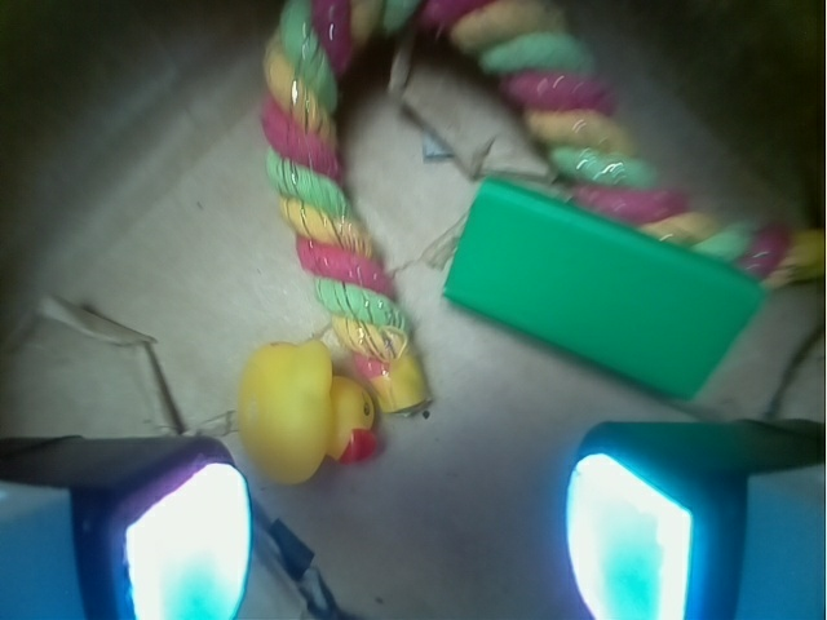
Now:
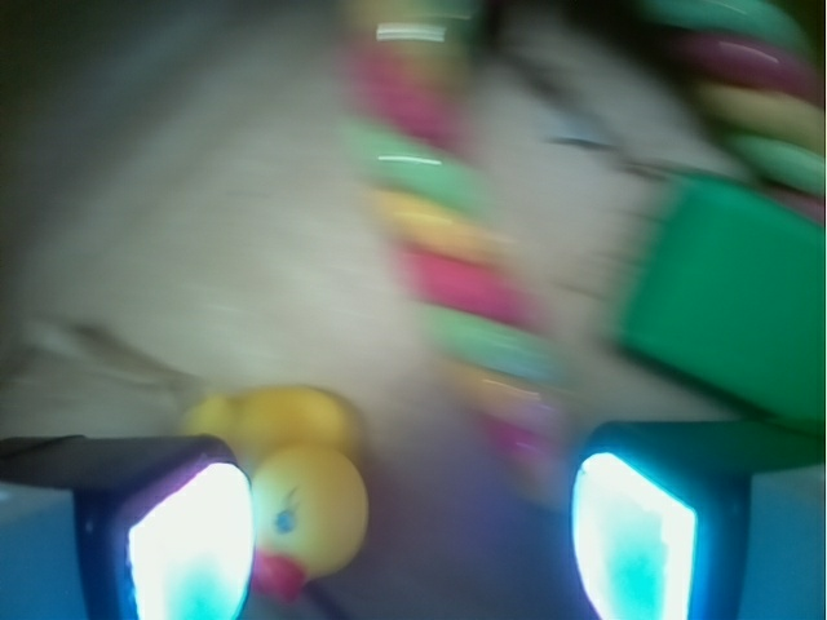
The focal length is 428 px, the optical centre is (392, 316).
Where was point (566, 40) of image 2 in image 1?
[439, 88]
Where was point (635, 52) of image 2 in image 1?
[485, 92]
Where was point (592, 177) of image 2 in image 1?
[459, 184]
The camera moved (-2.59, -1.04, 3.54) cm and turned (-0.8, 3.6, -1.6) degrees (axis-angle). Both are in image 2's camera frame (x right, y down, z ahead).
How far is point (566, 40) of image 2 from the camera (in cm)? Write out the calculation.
In image 1: (439, 88)
Lens distortion: too large to triangulate
Depth by eye ≈ 7.8 cm
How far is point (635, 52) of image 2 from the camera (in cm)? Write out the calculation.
In image 1: (485, 92)
Lens distortion: too large to triangulate
Depth by eye ≈ 7.4 cm
